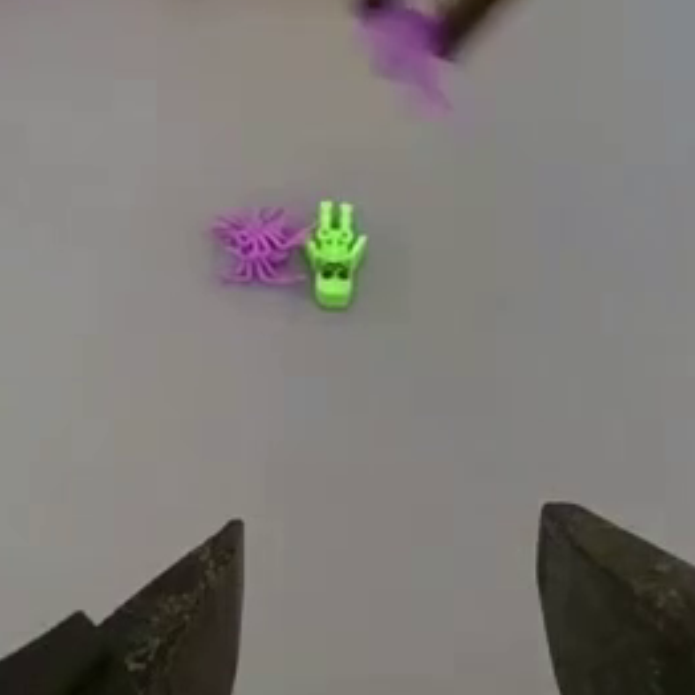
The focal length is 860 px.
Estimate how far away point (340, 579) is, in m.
0.235
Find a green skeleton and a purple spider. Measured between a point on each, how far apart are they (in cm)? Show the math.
Green skeleton: pixel (332, 242), depth ≈ 26.7 cm
Purple spider: pixel (263, 232), depth ≈ 26.8 cm
Difference in the image plane ≈ 2.2 cm
Depth difference = 26.8 - 26.7 = 0.1 cm
Distance = √(difference in the image plane² + depth difference²) = √(2.2² + 0.1²) = 2.2 cm
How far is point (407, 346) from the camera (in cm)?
26.6
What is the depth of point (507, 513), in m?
0.247
